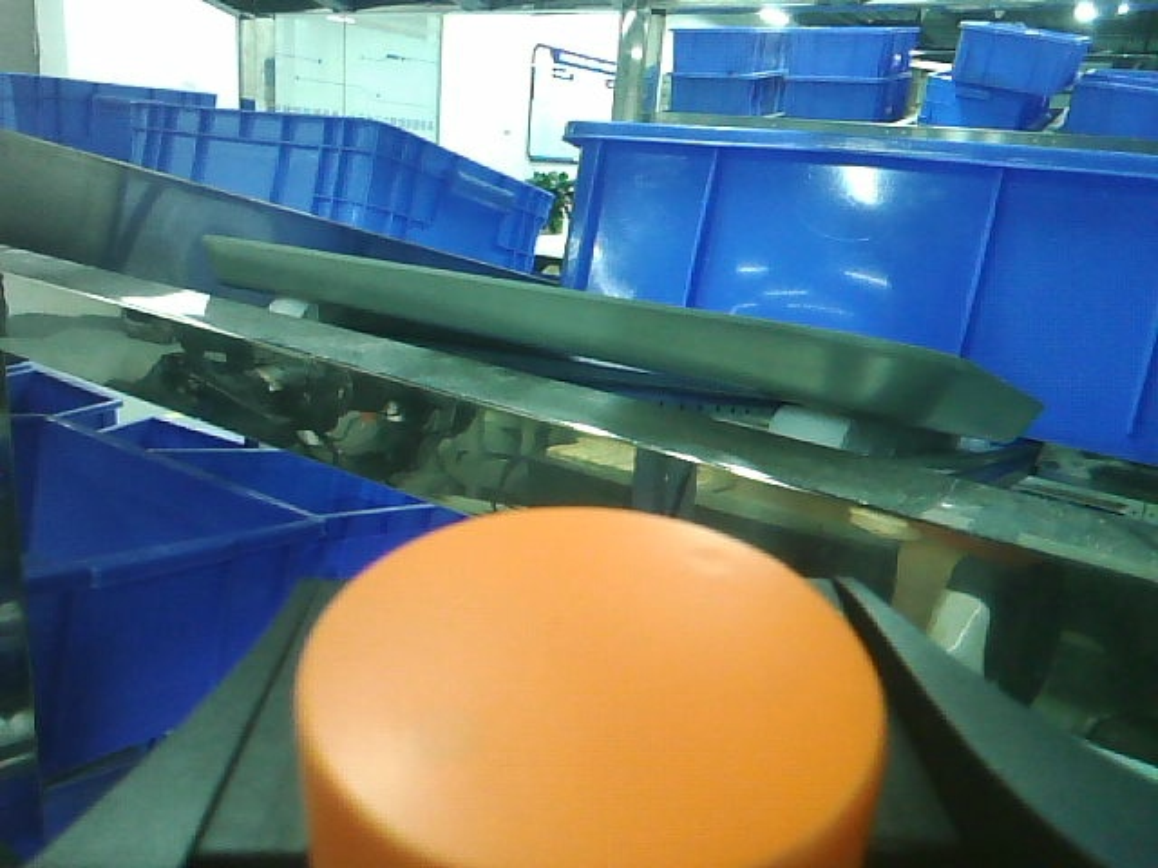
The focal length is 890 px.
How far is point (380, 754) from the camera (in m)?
0.066
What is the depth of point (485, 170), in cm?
98.9
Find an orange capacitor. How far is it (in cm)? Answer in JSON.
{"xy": [590, 697], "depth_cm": 7.0}
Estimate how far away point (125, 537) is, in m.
0.936
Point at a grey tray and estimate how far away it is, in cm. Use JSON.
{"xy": [597, 326], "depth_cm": 30.7}
